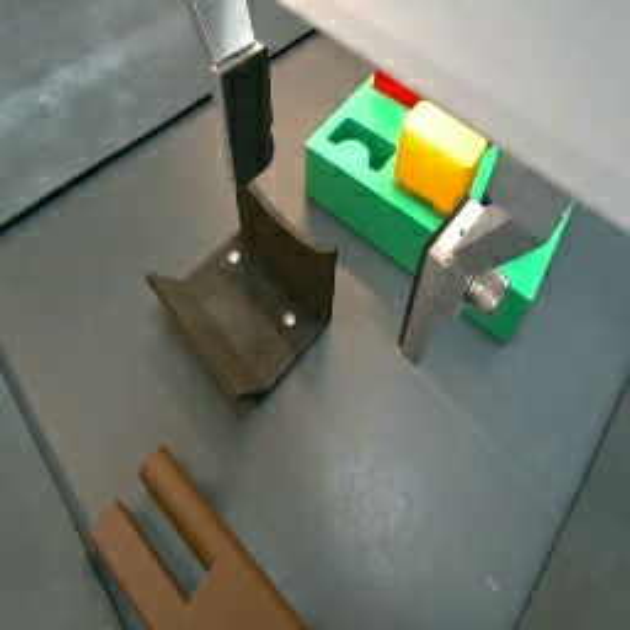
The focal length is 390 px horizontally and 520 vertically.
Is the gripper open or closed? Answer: The gripper is open, with its fingers spread apart.
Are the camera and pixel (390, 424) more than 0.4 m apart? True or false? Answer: False
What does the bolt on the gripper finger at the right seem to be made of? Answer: Shiny metal, probably steel.
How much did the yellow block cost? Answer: The photo can't show what the yellow block cost.
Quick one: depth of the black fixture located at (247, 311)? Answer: Roughly 0.345 m
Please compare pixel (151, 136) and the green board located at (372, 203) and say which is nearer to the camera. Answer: The green board located at (372, 203)
